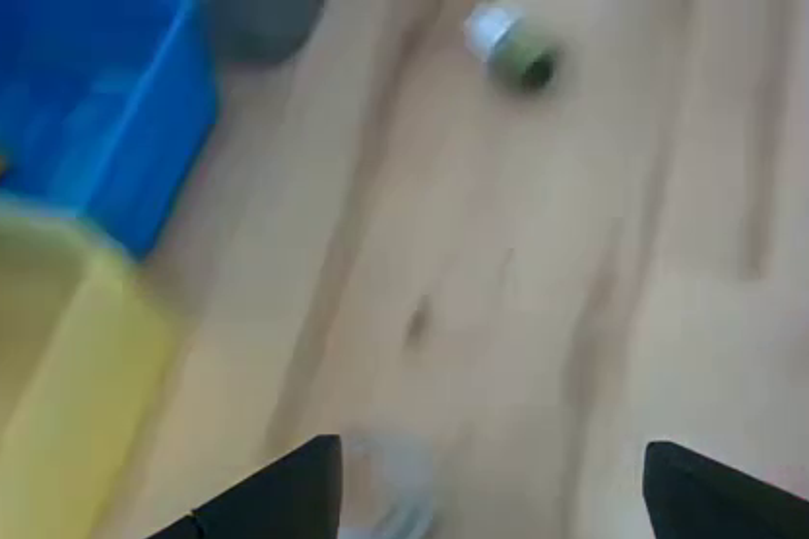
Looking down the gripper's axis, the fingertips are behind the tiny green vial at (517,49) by 20.4 centimeters.
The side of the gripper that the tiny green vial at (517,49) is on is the right.
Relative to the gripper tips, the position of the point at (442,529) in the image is lower.
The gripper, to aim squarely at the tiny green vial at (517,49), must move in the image up.
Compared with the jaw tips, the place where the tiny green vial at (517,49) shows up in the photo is higher.
